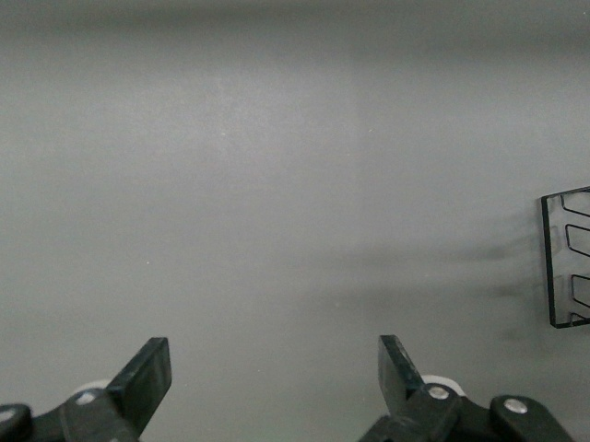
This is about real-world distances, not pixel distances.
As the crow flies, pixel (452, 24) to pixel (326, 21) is nineteen centimetres.
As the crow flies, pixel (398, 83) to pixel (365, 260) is twenty-eight centimetres.
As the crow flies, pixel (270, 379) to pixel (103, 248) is thirty-six centimetres.
